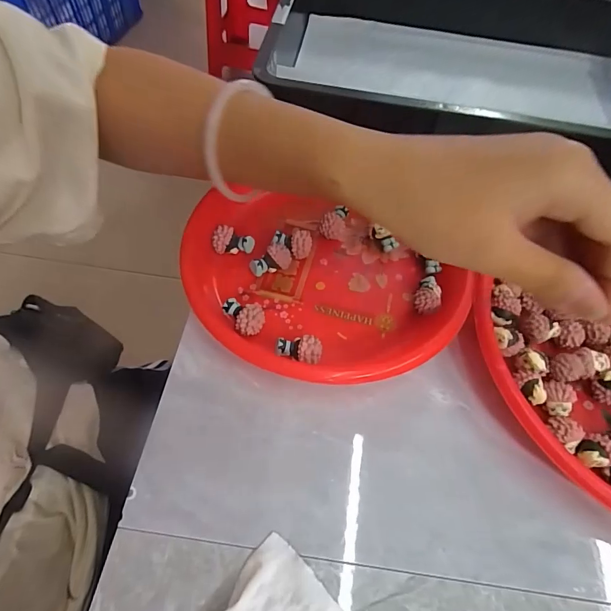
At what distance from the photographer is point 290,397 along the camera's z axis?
0.786ft

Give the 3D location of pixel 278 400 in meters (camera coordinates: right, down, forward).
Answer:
(-0.017, 0.059, 0.239)

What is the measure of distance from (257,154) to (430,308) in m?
0.148

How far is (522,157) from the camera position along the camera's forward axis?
14.6cm

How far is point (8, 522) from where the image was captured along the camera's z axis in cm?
27.5

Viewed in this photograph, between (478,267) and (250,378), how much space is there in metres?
0.149

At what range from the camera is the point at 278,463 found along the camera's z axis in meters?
0.221

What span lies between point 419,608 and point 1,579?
274mm

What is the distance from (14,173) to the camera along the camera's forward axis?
205 millimetres

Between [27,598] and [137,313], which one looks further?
[137,313]

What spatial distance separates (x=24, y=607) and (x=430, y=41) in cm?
64.7

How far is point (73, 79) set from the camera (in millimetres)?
214

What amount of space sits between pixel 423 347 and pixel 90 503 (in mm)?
279

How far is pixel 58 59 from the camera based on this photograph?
0.699ft

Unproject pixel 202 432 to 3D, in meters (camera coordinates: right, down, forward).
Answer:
(-0.061, 0.075, 0.228)

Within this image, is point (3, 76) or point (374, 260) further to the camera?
point (374, 260)

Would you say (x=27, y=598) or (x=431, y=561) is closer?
(x=431, y=561)

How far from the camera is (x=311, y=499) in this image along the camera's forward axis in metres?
0.211

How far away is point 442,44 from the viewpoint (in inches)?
17.83

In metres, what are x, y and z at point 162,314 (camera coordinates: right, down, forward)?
(-0.473, 0.032, 1.285)

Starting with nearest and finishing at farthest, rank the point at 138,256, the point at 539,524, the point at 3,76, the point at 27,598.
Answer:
the point at 3,76 < the point at 539,524 < the point at 27,598 < the point at 138,256

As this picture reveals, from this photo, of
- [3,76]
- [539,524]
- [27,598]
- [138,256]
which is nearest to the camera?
[3,76]

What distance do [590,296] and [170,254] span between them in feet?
3.938
